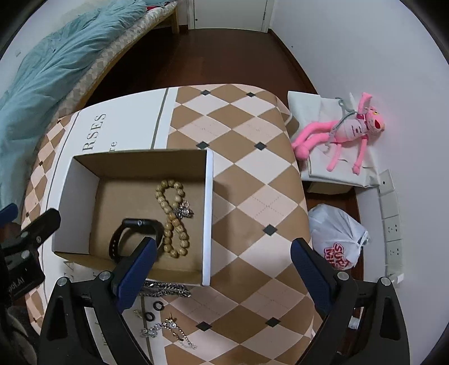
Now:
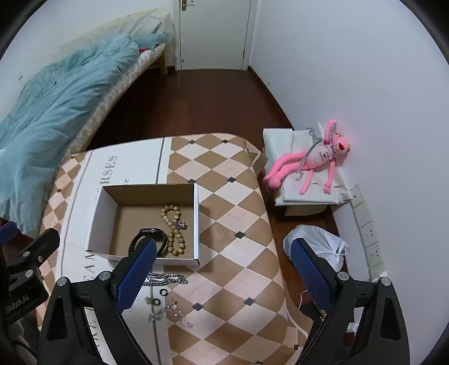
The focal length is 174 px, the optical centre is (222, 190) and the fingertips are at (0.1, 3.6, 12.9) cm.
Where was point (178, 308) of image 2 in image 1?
[177, 327]
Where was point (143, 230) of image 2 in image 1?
[127, 221]
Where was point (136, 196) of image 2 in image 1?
[123, 167]
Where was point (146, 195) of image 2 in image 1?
[137, 165]
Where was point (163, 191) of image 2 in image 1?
[160, 160]
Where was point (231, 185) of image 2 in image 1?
[259, 153]
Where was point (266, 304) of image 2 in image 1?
[293, 325]
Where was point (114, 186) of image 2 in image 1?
[91, 154]
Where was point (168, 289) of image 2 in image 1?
[164, 302]
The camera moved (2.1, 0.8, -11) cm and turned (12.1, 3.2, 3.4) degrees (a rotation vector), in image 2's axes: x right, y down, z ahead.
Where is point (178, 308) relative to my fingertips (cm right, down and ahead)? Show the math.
In image 1: (177, 327)
Lens distortion: too large to triangulate
Estimated depth ≈ 22.8 cm
Right of the camera ≈ -7.3 cm
Down from the camera ≈ 19.2 cm
Offset = (right, down, depth) - fingertips = (-7.3, 19.2, 22.8) - (0.1, 3.6, 12.9) = (-7.4, 15.6, 9.9) cm
Between the fingers? no
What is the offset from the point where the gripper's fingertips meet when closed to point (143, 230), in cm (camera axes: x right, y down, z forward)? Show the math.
In image 1: (127, 221)
Lens distortion: large, but it has little effect on this depth
With the camera's turn undone = (127, 221) rotated by (-12.1, -3.2, -3.4) degrees = (110, 270)
Disparity in y = 270 - 230 = 40 px
Pixels from centre = 270 - 190 = 80 px
Depth = (focal length × move down - pixels from centre × move ahead) / disparity = (174 × 0.8 - 80 × (-11)) / 40 = (139.2 - (-880)) / 40 = 1019.2 / 40 = 25.5 cm
Right of the camera ≈ -12.8 cm
Down from the camera ≈ 6.5 cm
Offset = (right, down, depth) - fingertips = (-12.8, 6.5, 25.5) - (0.1, 3.6, 12.9) = (-12.9, 2.9, 12.6) cm
Between the fingers? no
